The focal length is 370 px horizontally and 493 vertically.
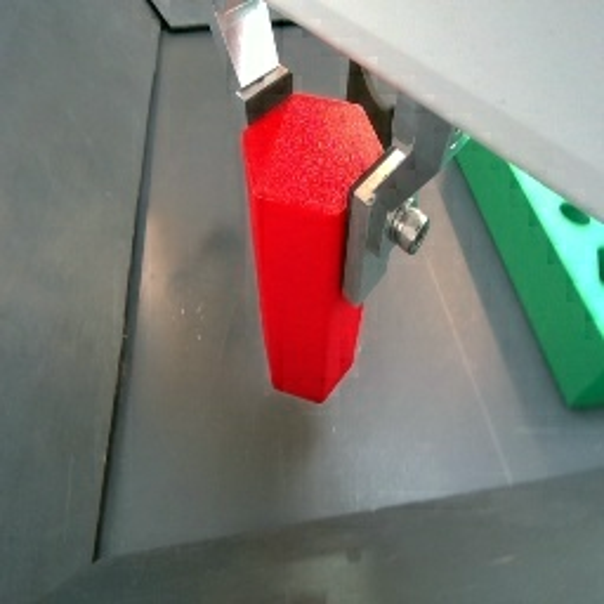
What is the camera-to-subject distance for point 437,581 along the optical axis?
0.529 ft

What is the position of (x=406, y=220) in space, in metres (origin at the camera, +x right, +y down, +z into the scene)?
(0.033, -0.018, 0.108)

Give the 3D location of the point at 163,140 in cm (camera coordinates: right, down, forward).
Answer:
(-14.0, -13.0, 39.2)

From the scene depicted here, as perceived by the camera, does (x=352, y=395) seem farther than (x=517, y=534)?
Yes

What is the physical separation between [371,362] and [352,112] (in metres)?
0.167

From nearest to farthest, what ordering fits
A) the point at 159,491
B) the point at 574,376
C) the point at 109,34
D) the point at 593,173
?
1. the point at 593,173
2. the point at 159,491
3. the point at 574,376
4. the point at 109,34

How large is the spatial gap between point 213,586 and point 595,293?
0.266 meters

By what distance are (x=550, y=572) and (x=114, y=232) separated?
1.056ft

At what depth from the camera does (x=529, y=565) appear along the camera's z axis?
0.539ft

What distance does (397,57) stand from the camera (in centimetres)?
7.3

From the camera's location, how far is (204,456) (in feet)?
0.776

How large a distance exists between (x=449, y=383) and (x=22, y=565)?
26.3cm

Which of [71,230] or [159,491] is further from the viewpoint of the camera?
[71,230]

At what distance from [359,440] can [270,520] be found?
0.069 metres

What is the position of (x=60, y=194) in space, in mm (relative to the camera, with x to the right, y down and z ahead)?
(-176, -60, 274)

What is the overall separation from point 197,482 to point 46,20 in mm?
341

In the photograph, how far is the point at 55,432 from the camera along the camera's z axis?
20.9 cm

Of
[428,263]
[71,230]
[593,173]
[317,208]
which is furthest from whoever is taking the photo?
[428,263]

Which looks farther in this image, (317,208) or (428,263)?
(428,263)

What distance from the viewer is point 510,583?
157 millimetres

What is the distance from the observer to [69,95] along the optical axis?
0.321 m

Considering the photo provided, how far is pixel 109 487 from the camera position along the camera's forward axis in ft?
0.745

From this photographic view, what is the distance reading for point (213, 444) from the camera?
24.1cm
